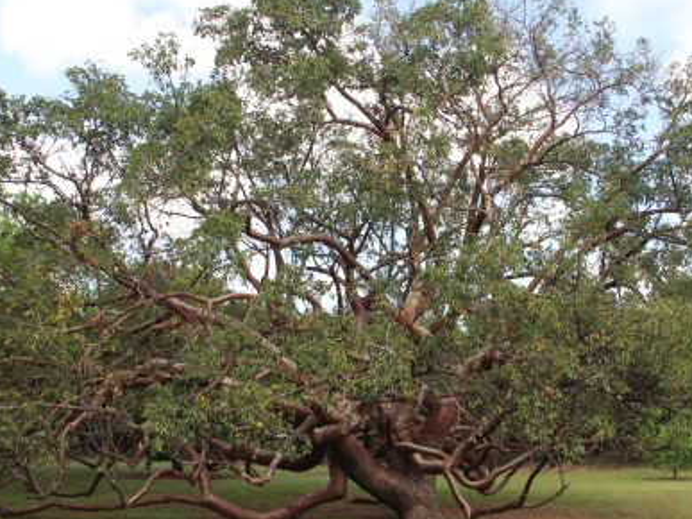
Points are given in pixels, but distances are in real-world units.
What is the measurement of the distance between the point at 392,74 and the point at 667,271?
5.51 m

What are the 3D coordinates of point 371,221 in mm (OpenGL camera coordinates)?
(396, 603, -13879)

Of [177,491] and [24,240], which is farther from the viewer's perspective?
[177,491]

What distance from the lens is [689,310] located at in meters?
10.8

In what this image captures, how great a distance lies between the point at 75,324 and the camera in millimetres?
13155

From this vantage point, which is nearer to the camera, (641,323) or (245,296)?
(641,323)

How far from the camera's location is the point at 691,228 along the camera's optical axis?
13.2m

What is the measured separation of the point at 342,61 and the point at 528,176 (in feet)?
12.6

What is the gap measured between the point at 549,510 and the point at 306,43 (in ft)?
34.3

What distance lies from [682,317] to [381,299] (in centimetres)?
419

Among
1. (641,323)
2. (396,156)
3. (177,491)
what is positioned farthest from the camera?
(177,491)

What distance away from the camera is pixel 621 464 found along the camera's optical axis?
35.1 m

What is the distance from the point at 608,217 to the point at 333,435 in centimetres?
531

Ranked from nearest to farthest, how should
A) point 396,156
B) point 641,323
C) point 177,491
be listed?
point 641,323
point 396,156
point 177,491

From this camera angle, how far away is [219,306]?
14.1 m

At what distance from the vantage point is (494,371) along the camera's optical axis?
11789mm

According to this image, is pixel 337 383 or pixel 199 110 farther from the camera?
pixel 199 110

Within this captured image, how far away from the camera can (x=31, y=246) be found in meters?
14.3

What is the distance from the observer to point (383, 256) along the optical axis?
14546 mm

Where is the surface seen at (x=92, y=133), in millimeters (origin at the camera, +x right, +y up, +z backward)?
(-3770, 1872, -13313)

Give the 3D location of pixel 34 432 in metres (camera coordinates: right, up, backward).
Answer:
(-4.43, -2.46, -12.69)

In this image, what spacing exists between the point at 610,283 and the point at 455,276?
4.04 m

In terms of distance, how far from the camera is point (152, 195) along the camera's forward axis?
12936 mm
